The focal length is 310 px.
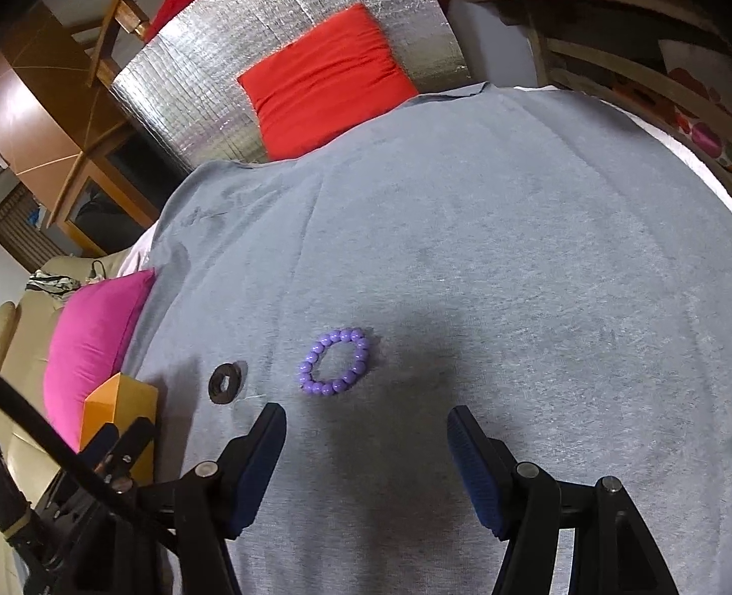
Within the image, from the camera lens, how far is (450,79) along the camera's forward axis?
0.708m

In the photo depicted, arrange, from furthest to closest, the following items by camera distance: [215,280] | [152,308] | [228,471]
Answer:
[152,308] > [215,280] > [228,471]

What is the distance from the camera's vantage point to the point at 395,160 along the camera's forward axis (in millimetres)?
379

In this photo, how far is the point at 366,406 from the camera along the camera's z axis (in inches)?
7.73

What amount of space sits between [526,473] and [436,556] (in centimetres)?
10.7

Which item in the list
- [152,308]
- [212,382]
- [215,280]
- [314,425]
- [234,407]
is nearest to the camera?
[314,425]

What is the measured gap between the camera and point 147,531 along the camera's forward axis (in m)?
0.043

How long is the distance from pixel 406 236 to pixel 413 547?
244 millimetres

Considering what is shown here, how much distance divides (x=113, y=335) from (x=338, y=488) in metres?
0.504

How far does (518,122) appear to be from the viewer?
1.030 feet

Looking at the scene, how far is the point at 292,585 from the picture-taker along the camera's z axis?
0.133 metres

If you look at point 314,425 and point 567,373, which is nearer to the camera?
point 567,373

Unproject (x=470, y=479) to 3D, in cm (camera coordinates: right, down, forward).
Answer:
(3.2, 5.5, 7.9)

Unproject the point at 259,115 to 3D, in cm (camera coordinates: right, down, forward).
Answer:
(-28.9, -50.9, 70.9)

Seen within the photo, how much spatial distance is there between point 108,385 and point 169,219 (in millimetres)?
426

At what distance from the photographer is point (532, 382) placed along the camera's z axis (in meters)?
0.158

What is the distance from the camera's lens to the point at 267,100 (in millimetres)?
682

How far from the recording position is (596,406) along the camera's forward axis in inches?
5.12

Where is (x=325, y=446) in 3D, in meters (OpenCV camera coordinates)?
(-0.028, 0.100, 0.191)

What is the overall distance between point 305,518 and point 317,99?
780 millimetres

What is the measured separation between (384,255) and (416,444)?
0.164m

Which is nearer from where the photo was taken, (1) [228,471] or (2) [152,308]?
(1) [228,471]
